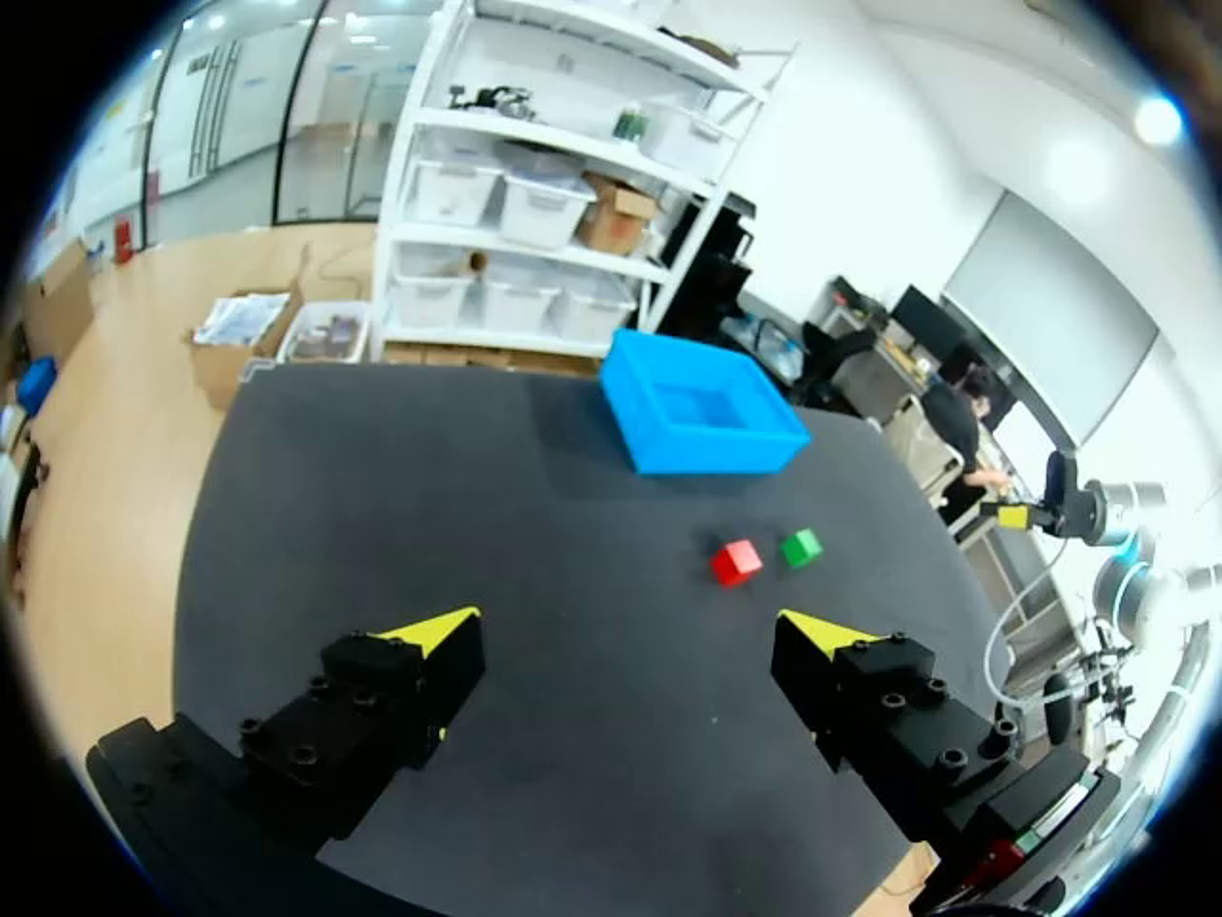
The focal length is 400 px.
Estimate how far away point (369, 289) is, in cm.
159.0
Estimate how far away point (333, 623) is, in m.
0.193
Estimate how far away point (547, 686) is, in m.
0.235
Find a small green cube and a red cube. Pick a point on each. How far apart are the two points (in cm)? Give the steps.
Small green cube: pixel (799, 549), depth ~ 40.3 cm
Red cube: pixel (736, 562), depth ~ 34.4 cm
Gap across the image ~ 8.9 cm
Depth gap = 40.3 - 34.4 = 5.9 cm
Straight-line distance = sqrt(gap across the image**2 + depth gap**2) = sqrt(8.9**2 + 5.9**2) = 10.7 cm
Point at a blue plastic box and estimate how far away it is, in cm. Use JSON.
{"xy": [697, 409], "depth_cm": 54.0}
